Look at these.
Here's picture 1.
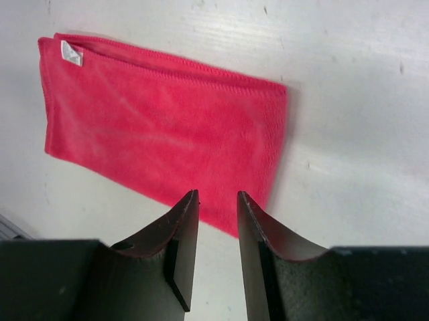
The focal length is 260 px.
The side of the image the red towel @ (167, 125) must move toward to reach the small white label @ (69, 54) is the left.
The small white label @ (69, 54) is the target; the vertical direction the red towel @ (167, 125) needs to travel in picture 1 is up.
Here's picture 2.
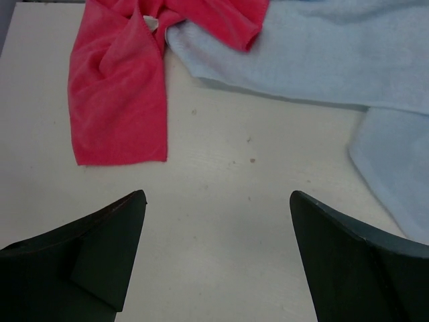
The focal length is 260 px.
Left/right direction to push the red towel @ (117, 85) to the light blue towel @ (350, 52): right.
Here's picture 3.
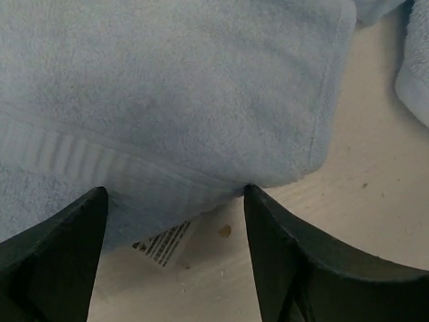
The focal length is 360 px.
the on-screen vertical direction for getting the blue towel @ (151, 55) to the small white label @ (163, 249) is down
